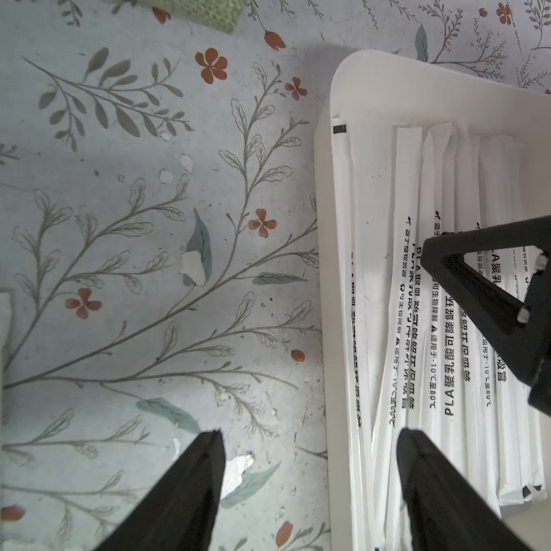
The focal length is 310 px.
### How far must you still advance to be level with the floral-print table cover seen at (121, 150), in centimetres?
8.6 cm

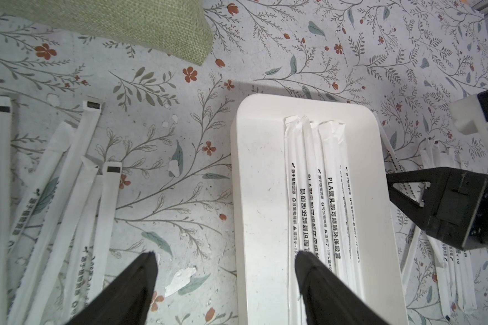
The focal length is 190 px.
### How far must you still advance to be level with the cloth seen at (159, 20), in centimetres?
8.9 cm

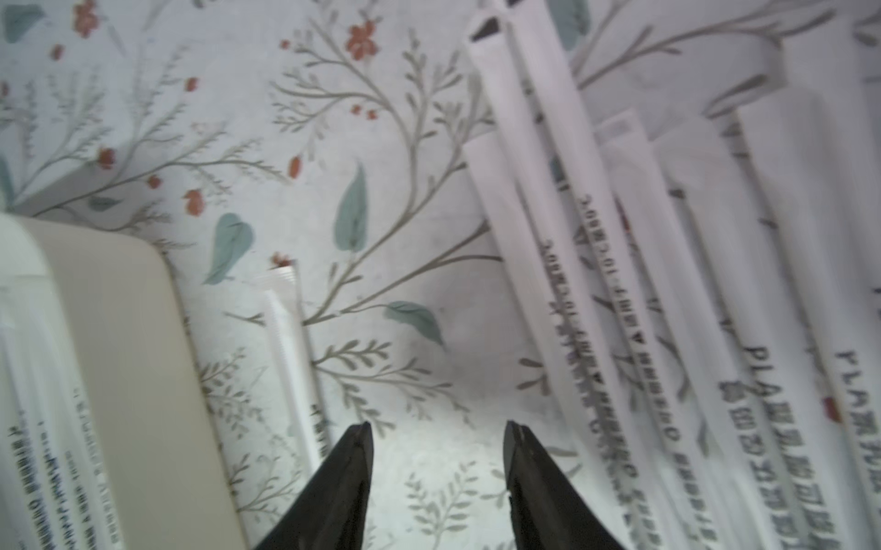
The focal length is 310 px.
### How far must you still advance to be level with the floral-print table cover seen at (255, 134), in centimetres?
7.5 cm

